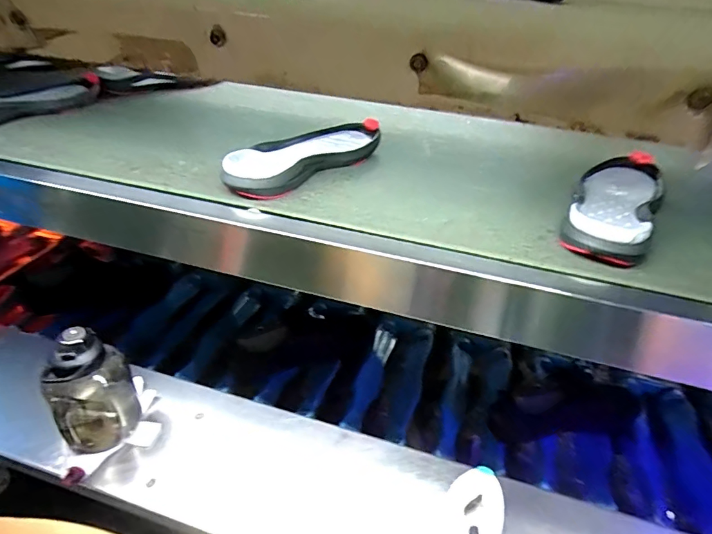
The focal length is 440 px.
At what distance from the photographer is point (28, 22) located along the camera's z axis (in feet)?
1.180

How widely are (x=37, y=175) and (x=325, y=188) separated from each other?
1.441ft

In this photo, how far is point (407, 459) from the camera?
30.77 inches

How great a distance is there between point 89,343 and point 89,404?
0.360 ft

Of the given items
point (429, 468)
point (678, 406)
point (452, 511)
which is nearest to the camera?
point (452, 511)

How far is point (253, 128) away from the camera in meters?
0.938

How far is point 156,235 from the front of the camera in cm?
64.5

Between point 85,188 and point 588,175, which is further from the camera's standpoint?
point 588,175

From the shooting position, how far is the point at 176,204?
643 millimetres

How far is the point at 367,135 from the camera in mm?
845

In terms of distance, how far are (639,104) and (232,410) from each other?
78.2 cm

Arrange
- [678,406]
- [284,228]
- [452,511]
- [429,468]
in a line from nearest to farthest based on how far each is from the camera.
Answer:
[284,228] → [452,511] → [429,468] → [678,406]

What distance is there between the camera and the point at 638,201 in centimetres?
68.8

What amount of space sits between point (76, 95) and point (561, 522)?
3.667 ft

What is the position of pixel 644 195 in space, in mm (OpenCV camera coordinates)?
(463, -115, 700)

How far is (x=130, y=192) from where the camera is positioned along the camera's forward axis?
659 millimetres

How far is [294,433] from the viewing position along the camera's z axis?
0.817 meters

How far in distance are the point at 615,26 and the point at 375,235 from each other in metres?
0.363

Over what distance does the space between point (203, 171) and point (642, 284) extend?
0.676 metres

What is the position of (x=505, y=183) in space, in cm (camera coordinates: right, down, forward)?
(25.4, -14.3, 74.2)

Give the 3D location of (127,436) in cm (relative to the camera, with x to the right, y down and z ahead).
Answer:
(-39.3, 29.1, 75.0)

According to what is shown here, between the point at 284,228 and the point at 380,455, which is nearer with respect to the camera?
the point at 284,228
